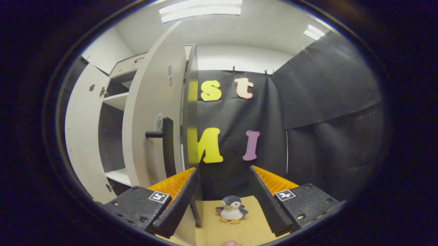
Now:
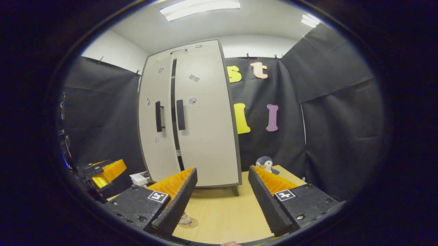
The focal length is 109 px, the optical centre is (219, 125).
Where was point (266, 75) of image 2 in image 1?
[250, 94]
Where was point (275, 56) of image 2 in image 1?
[265, 71]
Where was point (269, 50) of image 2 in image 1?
[259, 64]
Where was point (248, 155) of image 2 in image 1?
[218, 187]
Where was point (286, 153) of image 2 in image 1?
hidden
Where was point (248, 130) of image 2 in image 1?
[220, 159]
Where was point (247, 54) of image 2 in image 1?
[233, 68]
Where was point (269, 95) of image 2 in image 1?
[251, 119]
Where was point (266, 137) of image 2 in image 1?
[241, 167]
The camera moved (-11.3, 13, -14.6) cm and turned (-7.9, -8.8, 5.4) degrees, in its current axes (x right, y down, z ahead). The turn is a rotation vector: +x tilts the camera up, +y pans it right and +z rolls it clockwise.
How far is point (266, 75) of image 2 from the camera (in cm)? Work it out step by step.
In image 1: (250, 94)
Lens distortion: too large to triangulate
Depth by eye ≈ 97.6 cm
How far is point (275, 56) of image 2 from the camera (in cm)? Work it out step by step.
In image 1: (265, 71)
Lens distortion: too large to triangulate
Depth by eye ≈ 98.3 cm
